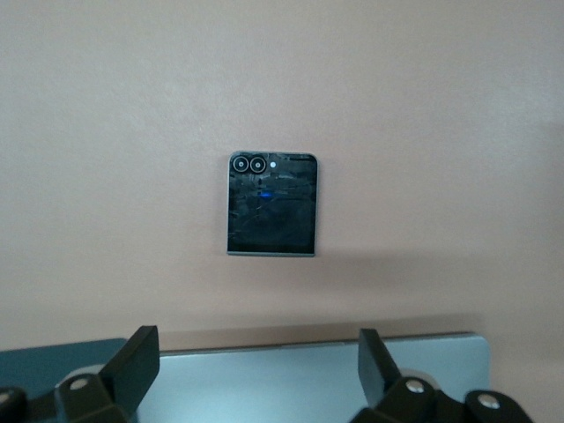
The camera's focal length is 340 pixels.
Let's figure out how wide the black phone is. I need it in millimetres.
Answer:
70 millimetres
